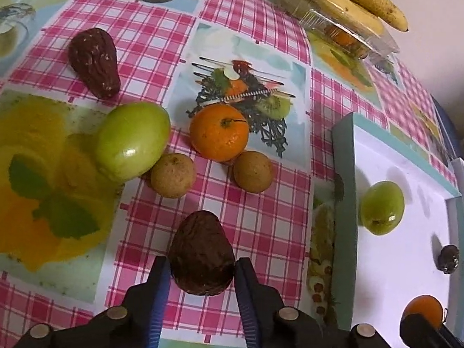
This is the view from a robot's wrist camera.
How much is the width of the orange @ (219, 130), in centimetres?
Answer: about 3.5 cm
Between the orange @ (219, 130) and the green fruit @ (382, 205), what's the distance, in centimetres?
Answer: about 13.6 cm
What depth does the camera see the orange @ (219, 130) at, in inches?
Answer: about 5.8 in
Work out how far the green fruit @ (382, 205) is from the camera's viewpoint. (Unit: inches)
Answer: about 6.4 in
